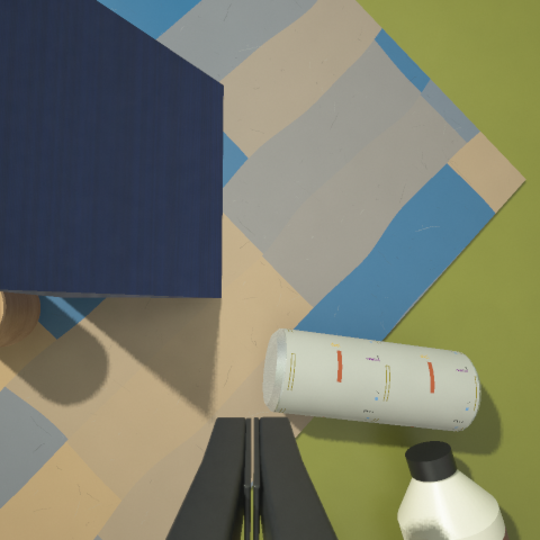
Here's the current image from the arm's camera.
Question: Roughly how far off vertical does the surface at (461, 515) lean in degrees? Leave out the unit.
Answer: 53

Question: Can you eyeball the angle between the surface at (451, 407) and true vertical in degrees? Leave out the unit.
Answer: 72

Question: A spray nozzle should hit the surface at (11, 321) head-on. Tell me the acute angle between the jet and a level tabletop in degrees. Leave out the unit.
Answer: 0

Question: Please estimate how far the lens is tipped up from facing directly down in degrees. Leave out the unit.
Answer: 11

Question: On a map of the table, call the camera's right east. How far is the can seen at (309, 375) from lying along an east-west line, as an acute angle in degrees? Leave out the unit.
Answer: 8

